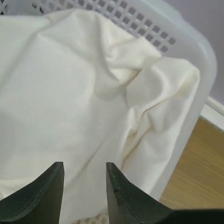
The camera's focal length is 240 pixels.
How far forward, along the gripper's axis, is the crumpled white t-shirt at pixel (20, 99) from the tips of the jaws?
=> 4.7 inches
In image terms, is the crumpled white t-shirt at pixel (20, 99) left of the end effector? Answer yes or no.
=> yes
